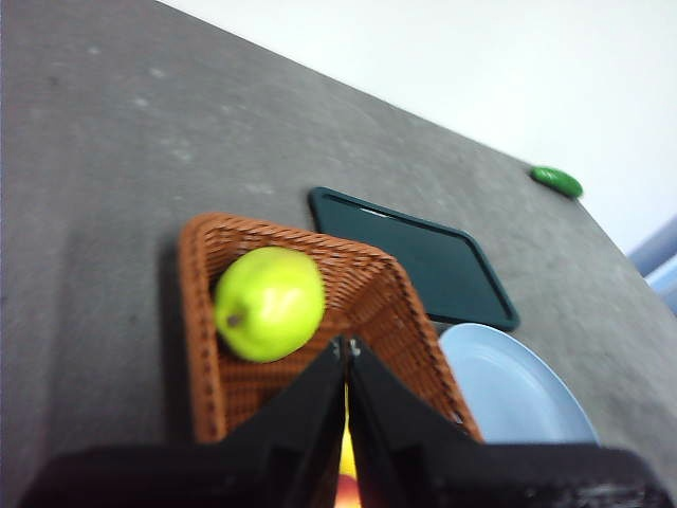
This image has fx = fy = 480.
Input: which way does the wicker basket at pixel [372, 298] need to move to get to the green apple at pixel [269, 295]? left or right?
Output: left
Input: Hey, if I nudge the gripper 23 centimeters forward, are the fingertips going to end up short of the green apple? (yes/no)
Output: no
